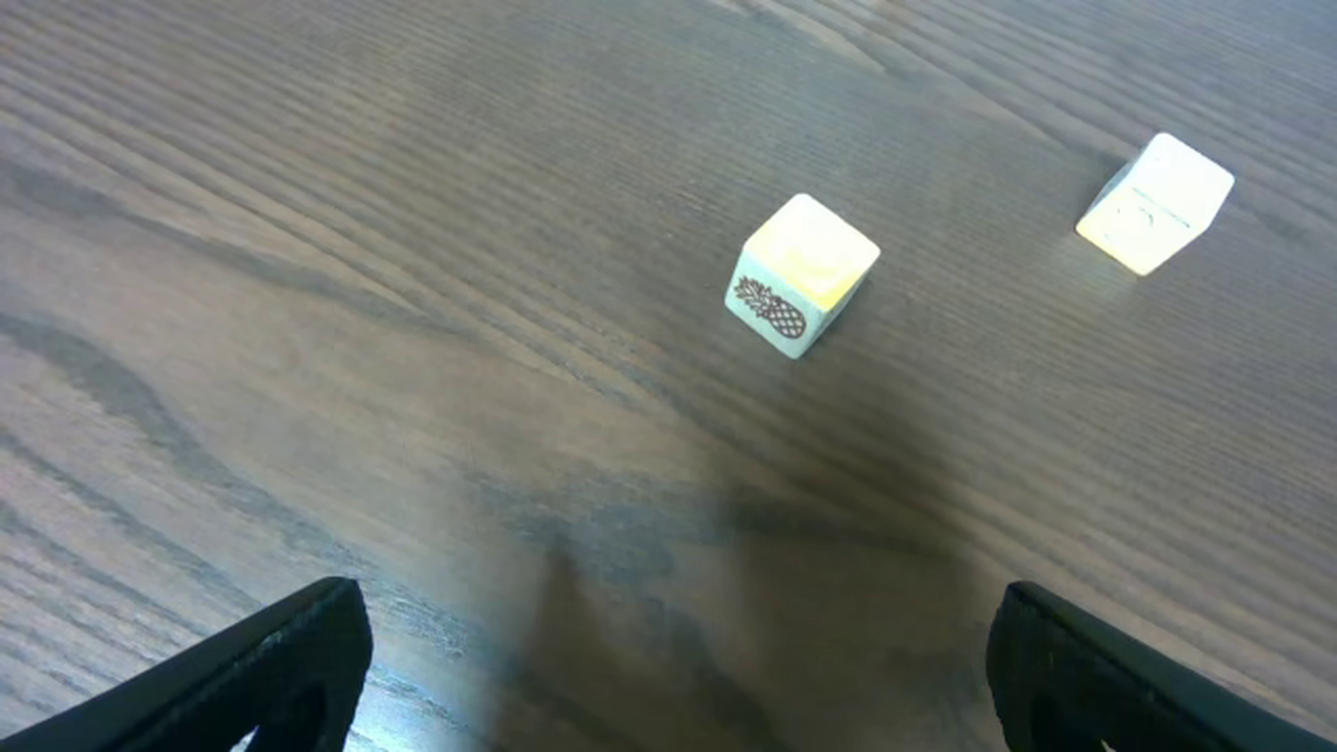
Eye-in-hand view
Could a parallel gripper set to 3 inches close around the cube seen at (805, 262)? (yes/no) Yes.
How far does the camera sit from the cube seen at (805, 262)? It's about 7.2 inches away.
